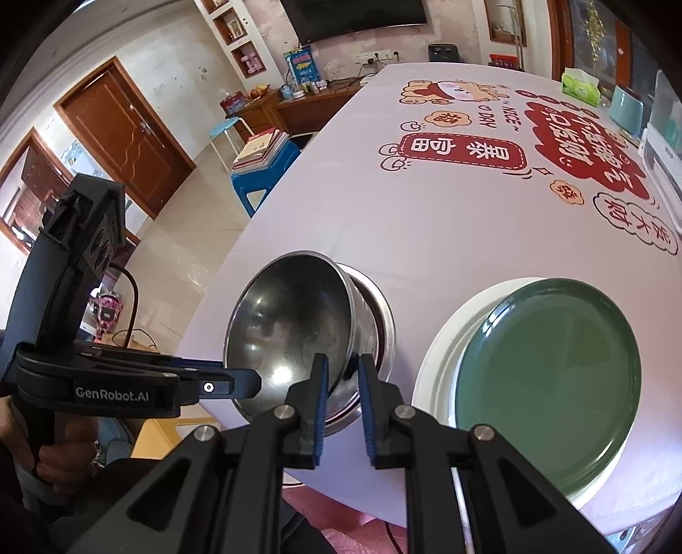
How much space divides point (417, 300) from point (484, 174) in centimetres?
21.5

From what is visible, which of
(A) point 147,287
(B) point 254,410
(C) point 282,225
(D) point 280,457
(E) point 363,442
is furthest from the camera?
(A) point 147,287

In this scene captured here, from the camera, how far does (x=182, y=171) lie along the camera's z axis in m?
2.626

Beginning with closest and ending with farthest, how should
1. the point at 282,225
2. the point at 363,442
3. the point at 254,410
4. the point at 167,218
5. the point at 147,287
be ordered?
the point at 254,410
the point at 363,442
the point at 282,225
the point at 147,287
the point at 167,218

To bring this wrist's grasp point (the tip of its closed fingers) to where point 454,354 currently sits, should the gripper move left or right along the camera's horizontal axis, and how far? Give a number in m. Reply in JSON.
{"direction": "right", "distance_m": 0.085}

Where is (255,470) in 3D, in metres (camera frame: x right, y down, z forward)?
(-0.022, 0.045, 0.053)

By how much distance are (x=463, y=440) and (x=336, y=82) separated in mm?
2559

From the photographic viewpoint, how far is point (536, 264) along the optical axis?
8.52 inches

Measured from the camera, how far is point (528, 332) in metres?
0.161

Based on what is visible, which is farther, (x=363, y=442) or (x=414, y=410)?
(x=363, y=442)

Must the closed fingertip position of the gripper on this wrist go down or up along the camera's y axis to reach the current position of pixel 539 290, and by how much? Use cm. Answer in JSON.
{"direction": "up", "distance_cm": 3.9}

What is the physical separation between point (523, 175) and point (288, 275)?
1.121 ft

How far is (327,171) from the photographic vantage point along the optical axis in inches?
15.22

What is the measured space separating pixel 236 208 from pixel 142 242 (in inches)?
60.16

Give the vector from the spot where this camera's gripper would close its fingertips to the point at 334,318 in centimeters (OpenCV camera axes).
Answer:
(-0.6, -2.1, 3.3)

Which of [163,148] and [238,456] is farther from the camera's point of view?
[163,148]

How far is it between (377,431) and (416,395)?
12.2cm

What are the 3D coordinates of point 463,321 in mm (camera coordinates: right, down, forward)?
(99, 23, 197)

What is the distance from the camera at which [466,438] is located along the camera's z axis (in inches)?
2.62

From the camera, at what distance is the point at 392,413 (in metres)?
0.078

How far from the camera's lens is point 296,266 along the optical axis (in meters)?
0.171

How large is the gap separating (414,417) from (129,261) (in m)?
3.227

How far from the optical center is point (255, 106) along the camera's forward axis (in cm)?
175.3

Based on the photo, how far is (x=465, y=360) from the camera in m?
0.169

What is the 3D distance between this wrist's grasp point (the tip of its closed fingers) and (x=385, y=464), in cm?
6.7

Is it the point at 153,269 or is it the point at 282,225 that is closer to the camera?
the point at 282,225

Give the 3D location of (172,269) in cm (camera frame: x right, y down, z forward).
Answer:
(-132.6, -18.5, 172.1)
